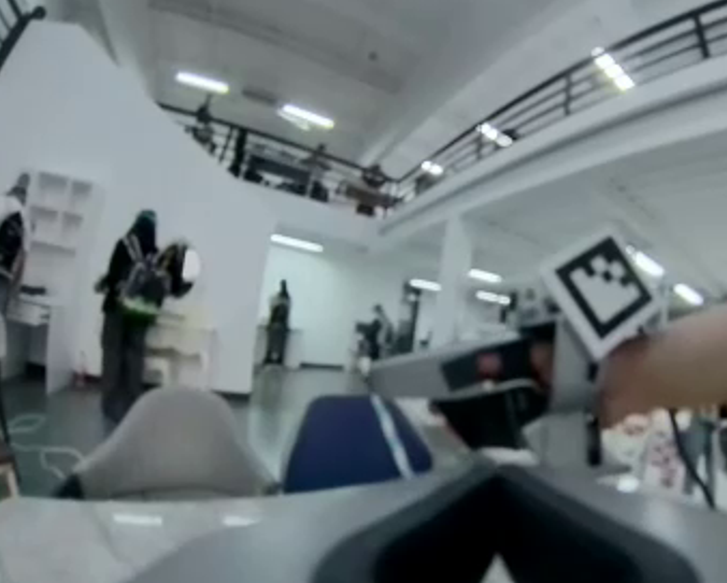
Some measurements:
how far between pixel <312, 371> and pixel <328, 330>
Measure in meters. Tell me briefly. A straight line from pixel <312, 371> to pixel <328, 330> would be 0.76 m long.
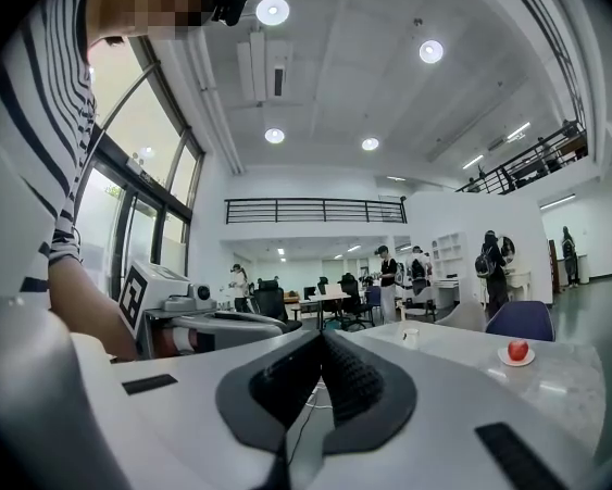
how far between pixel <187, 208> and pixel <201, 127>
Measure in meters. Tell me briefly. A straight line from pixel <187, 208> to pixel <201, 127> would be 1.90 m long.
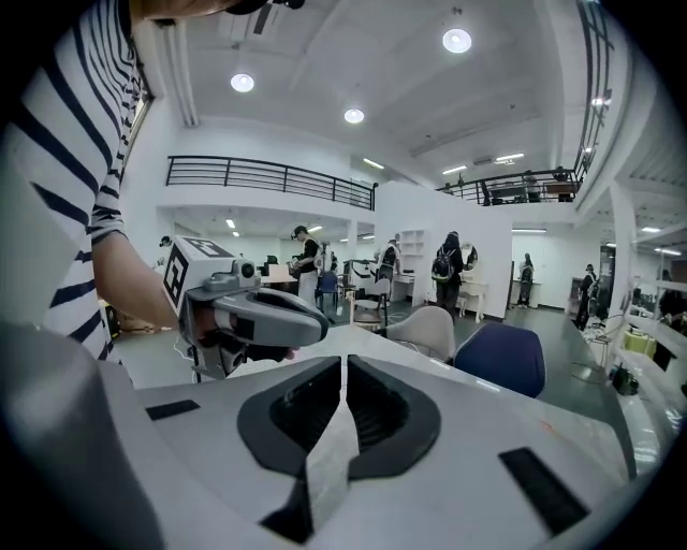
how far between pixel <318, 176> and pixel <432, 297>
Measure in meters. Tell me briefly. A straight line from pixel <318, 176> to pixel <432, 297> would be 4.51 m long.
